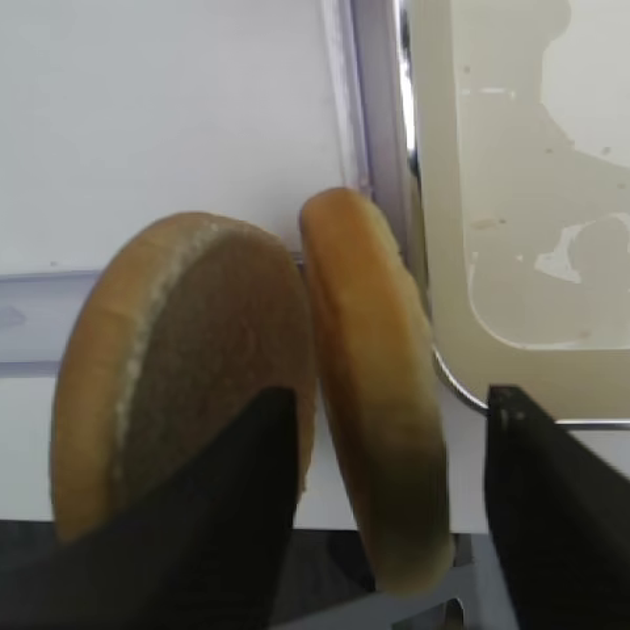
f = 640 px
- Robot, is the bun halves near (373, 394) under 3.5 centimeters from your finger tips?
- yep
